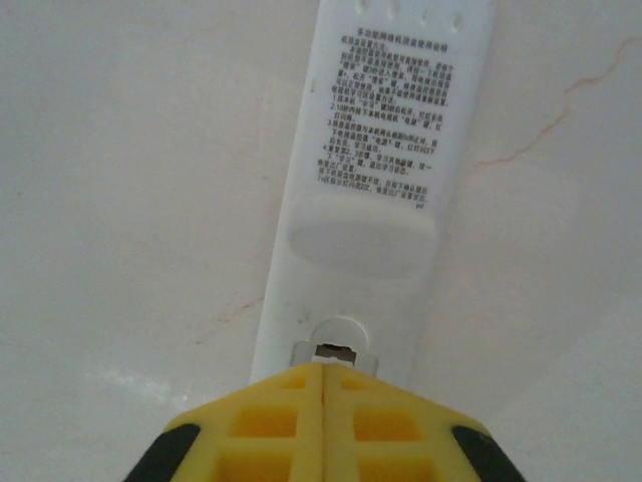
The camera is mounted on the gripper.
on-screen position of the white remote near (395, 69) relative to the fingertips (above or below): above
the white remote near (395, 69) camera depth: 11.8 cm
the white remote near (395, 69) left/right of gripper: right
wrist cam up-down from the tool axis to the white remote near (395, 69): 6.5 cm up
